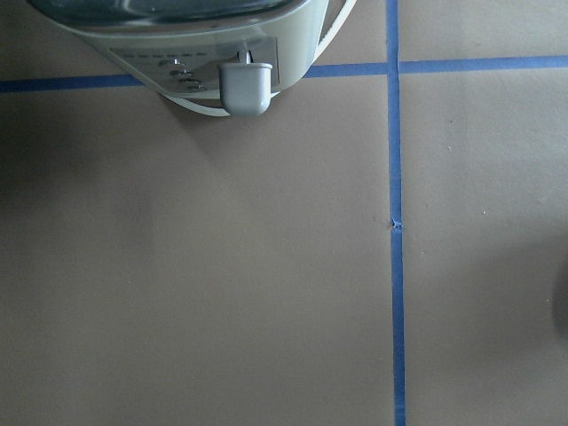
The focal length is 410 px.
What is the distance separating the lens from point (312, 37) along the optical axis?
242mm

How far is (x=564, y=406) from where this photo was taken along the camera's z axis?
1.232ft

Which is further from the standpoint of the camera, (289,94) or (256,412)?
(256,412)

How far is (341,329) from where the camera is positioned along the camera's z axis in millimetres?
370

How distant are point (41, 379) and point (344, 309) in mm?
283

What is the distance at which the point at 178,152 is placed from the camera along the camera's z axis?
357 millimetres

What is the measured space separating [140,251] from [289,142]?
0.533 ft

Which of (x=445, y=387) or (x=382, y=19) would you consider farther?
(x=445, y=387)

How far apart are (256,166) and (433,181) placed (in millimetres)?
155

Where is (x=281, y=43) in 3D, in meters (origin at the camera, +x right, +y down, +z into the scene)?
(-0.001, -0.089, 0.213)

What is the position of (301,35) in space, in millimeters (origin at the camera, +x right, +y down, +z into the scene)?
(9, -95, 218)

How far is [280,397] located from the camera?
375mm

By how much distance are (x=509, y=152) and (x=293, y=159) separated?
0.188 meters

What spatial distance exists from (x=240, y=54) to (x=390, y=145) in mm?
184

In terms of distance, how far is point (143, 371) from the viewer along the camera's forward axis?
0.373 metres

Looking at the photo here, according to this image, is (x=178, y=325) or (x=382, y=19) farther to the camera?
(x=178, y=325)

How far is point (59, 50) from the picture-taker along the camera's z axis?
0.349 m

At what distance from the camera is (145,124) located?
1.165 feet

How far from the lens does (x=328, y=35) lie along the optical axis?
0.341m

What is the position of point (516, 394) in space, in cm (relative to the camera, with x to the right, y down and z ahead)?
(21.2, 16.3, 37.5)

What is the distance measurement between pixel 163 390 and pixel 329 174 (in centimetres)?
24.6
